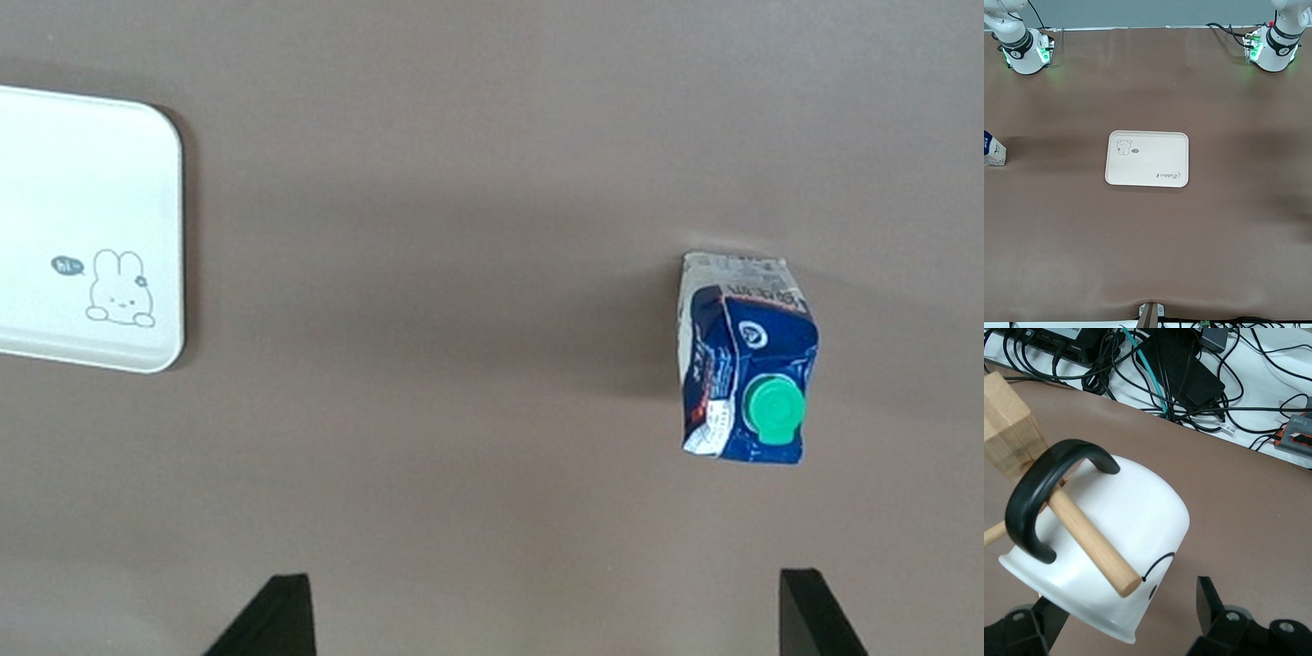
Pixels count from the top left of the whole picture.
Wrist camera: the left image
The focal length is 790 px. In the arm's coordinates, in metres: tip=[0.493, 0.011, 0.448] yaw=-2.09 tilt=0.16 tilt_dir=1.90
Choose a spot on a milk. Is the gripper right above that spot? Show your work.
Milk: pixel (747, 383)
Spot straight below the gripper: (642, 232)
Error right in the image: about 0.064 m
Error up in the image: about -0.048 m
Image right, in the arm's axes = (cos(yaw), sin(yaw)) = (cos(-2.09), sin(-2.09)) = (-0.496, -0.868)
Image up, in the arm's axes = (-sin(yaw), cos(yaw)) = (0.868, -0.496)
Move = error right * image right + error up * image up = 0.064 * (-0.496, -0.868) + (-0.048) * (0.868, -0.496) = (-0.073, -0.032) m
New position = tip + move = (0.493, 0.011) + (-0.073, -0.032) = (0.420, -0.021) m
Distance to move = sqrt((-0.073)^2 + (-0.032)^2) = 0.080 m
Lined up (within 0.02 m)? 0.080 >= 0.02, so no
